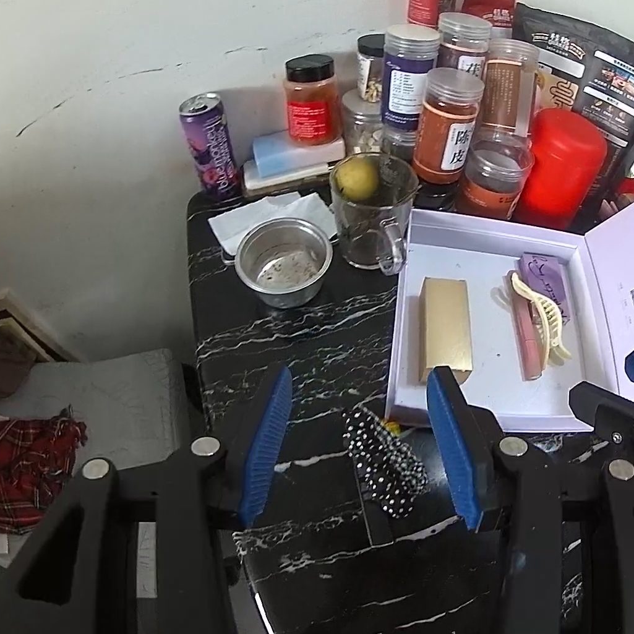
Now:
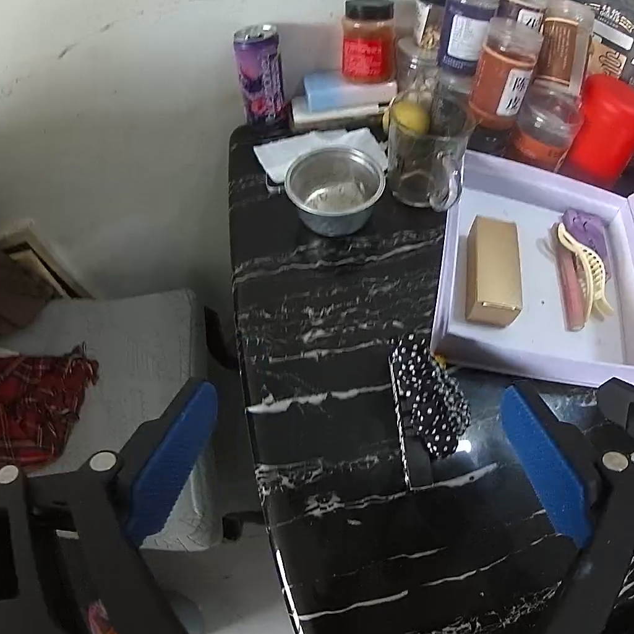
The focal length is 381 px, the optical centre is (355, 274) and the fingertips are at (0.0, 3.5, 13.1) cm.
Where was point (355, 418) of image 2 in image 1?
[317, 484]
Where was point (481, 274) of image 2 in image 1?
[431, 337]
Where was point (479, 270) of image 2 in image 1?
[429, 333]
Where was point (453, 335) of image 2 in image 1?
[405, 401]
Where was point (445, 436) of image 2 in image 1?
[399, 500]
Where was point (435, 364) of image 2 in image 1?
[386, 433]
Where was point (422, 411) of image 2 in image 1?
[374, 480]
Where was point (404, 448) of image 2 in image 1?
[364, 510]
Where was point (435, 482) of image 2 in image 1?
[396, 538]
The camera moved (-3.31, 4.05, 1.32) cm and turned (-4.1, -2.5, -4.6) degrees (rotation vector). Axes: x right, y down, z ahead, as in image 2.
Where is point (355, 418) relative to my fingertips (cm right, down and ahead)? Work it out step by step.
Same point in image 1: (317, 484)
Lens distortion: too large to triangulate
Depth ≈ 29.8 cm
Right of the camera ≈ 0.0 cm
Down from the camera ≈ 11.9 cm
Offset = (right, down, depth) - fingertips = (0.0, 11.9, 29.8) - (0.0, 3.5, 13.1) = (0.0, 8.4, 16.7) cm
Between the fingers? no
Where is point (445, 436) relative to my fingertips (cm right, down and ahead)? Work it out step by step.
Same point in image 1: (399, 500)
Lens distortion: too large to triangulate
Depth ≈ 25.4 cm
Right of the camera ≈ 6.5 cm
Down from the camera ≈ 11.8 cm
Offset = (right, down, depth) - fingertips = (6.5, 11.8, 25.4) - (0.0, 3.5, 13.1) = (6.5, 8.3, 12.3) cm
Between the fingers? no
